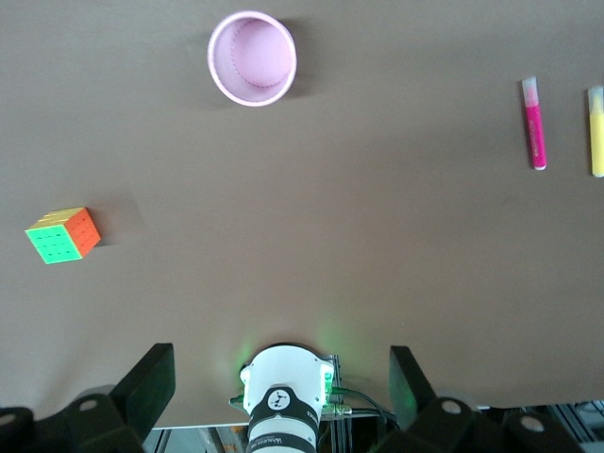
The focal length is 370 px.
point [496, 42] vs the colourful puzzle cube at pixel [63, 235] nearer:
Point [496, 42]
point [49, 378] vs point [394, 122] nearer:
Point [394, 122]
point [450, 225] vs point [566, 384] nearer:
Point [450, 225]
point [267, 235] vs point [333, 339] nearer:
Point [267, 235]
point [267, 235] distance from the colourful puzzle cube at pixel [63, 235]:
29.4 cm
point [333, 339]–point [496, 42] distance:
53.5 cm
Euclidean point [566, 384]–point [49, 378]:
107.6 cm
